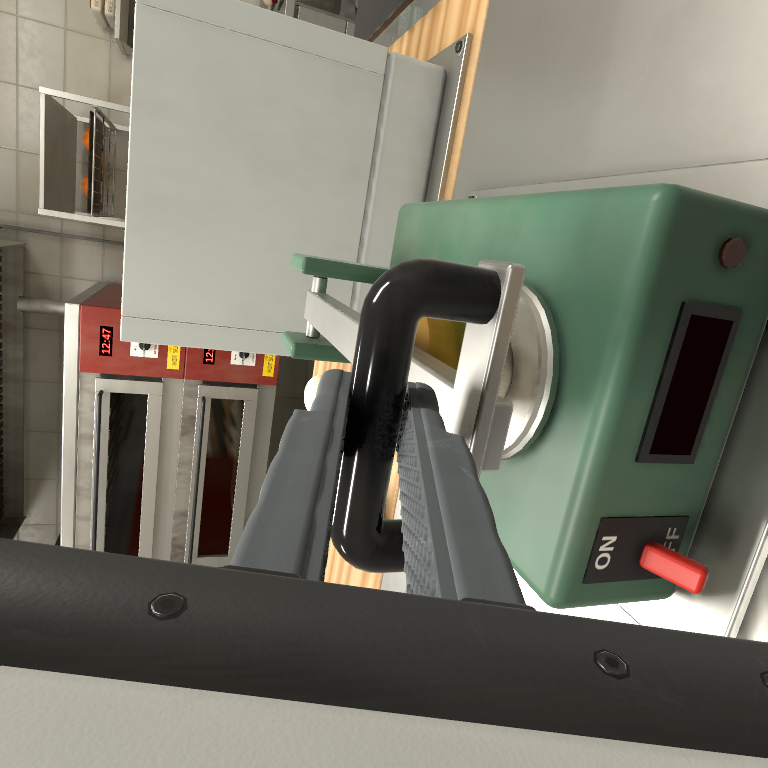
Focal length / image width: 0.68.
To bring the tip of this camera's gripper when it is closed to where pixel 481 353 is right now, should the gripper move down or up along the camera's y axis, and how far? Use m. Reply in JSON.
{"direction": "up", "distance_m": 0.019}

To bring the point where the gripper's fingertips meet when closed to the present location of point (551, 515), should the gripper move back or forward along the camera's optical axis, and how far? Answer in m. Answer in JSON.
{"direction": "forward", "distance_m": 0.072}

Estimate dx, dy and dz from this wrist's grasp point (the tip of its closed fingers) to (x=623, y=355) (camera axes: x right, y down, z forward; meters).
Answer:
(0.115, -0.021, 0.039)

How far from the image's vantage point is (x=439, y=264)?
0.176 metres

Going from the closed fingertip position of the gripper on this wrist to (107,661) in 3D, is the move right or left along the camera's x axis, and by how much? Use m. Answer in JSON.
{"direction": "left", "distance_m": 0.027}

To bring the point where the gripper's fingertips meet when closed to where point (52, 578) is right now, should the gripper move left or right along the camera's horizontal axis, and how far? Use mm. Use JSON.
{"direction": "left", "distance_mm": 39}

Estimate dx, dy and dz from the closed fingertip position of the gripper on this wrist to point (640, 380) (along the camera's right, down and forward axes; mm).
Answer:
(125, -10, 43)

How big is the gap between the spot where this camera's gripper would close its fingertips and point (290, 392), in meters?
3.313

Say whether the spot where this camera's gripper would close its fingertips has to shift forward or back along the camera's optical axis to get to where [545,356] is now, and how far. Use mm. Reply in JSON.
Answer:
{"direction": "forward", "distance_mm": 72}

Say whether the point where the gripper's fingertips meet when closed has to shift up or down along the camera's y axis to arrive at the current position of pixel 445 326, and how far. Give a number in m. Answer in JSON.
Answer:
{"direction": "up", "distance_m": 0.038}

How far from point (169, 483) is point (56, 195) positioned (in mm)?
1397

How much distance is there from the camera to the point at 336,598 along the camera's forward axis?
0.241ft

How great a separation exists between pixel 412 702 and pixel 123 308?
63.8cm

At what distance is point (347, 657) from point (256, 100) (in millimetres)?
649

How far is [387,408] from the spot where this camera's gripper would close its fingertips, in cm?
2.9

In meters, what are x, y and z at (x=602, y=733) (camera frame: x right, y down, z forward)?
(0.025, 0.040, 0.061)

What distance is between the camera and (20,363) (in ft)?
9.556

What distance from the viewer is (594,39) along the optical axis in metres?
0.424

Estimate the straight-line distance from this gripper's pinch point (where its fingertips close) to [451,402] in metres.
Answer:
0.030

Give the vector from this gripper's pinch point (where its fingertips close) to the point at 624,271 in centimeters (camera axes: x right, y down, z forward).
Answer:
(11.5, -6.0, 3.7)
